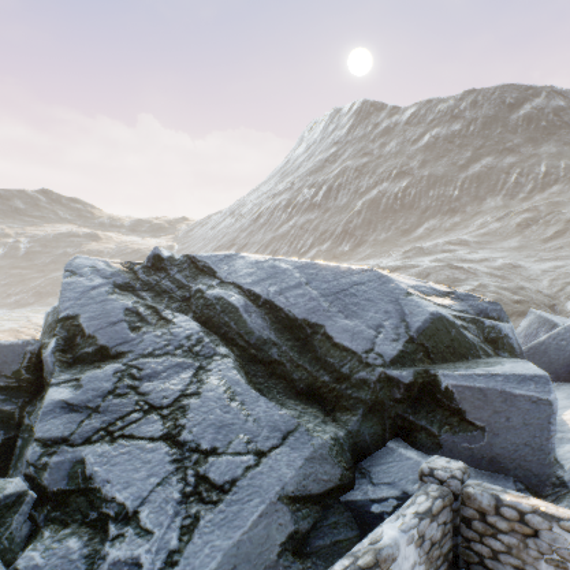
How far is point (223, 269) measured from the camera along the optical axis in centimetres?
1345

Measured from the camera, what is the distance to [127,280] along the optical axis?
13.9 metres

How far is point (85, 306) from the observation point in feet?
41.6

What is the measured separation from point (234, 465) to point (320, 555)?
96.6 inches

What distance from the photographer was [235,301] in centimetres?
1213

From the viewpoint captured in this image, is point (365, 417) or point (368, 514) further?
point (365, 417)

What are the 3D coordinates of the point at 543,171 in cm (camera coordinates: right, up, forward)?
(4127, 1798, 6785)

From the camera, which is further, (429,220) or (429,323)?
(429,220)

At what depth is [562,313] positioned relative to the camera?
2920 cm

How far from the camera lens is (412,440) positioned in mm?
9665

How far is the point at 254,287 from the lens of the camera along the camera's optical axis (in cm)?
1261

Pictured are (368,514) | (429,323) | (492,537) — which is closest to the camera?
(492,537)

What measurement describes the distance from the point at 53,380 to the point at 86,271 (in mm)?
4465

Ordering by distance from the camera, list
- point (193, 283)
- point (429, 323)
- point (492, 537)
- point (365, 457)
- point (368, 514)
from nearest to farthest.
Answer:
point (492, 537)
point (368, 514)
point (365, 457)
point (429, 323)
point (193, 283)

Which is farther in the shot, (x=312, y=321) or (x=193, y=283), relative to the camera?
(x=193, y=283)

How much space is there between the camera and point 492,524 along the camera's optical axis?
668 centimetres

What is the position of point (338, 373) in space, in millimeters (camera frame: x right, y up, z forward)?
(1302, -2164, 10422)

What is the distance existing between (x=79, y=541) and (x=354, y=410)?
5.71m

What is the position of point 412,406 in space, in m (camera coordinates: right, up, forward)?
(2.94, -2.82, 9.80)

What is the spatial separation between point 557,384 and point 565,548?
368 inches

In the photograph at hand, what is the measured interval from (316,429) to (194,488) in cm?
253

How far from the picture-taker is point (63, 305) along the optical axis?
42.3 feet

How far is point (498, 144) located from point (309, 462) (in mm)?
84167
